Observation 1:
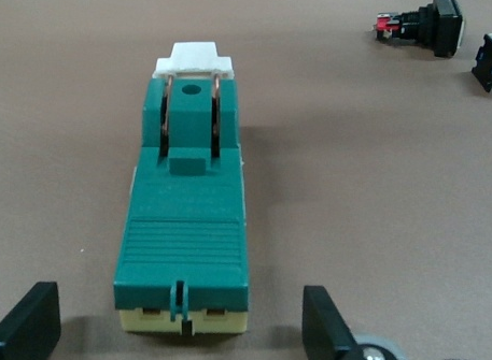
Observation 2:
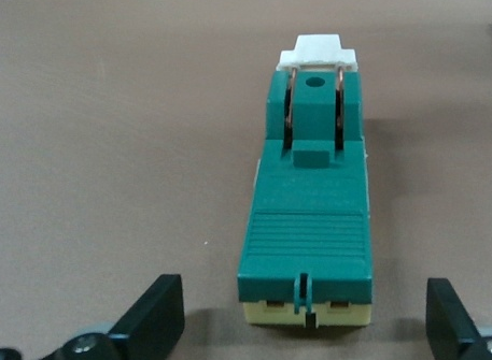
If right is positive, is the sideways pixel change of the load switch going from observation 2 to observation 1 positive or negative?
negative
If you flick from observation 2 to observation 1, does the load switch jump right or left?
left
